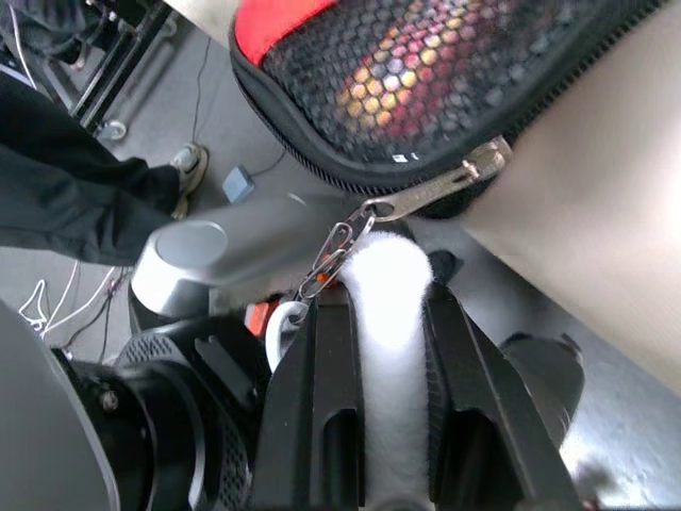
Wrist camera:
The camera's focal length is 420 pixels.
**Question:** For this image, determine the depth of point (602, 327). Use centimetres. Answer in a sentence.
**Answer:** Point (602, 327) is at a depth of 12.9 cm.

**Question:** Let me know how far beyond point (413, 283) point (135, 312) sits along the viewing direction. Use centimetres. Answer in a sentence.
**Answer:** Relative to point (413, 283), point (135, 312) is further back by 22.9 cm.

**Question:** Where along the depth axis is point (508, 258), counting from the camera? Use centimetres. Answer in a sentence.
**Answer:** The camera is separated from point (508, 258) by 14.2 cm.

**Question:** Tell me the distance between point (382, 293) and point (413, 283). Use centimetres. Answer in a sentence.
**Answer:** The Euclidean distance from point (382, 293) to point (413, 283) measures 0.7 cm.

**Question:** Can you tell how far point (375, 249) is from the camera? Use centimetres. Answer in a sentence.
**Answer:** The camera sees point (375, 249) at a depth of 8.6 cm.

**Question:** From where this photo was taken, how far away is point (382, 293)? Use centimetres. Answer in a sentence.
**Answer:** Seen from the camera, point (382, 293) lies at a depth of 7.9 cm.

